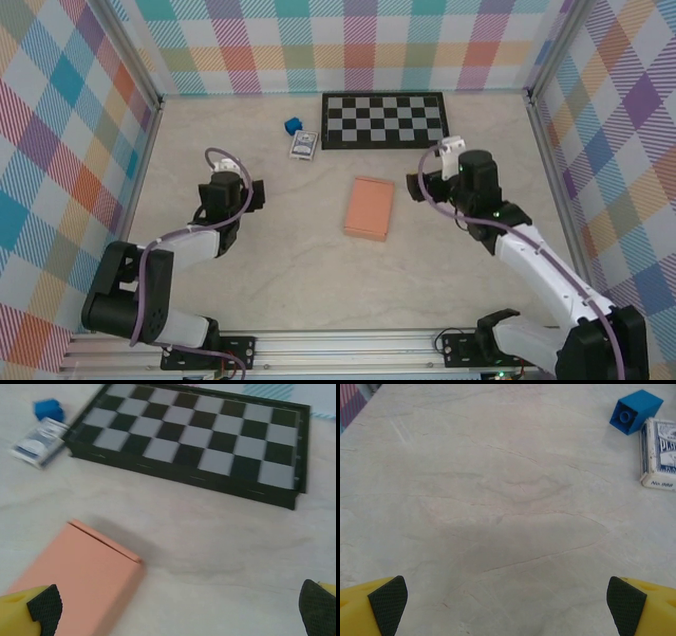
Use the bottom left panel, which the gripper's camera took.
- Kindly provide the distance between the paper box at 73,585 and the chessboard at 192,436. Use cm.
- 25.1 cm.
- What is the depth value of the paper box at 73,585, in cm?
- 24.7 cm.
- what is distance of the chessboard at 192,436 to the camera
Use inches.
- 14.2 in.
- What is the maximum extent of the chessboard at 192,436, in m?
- 0.351 m.
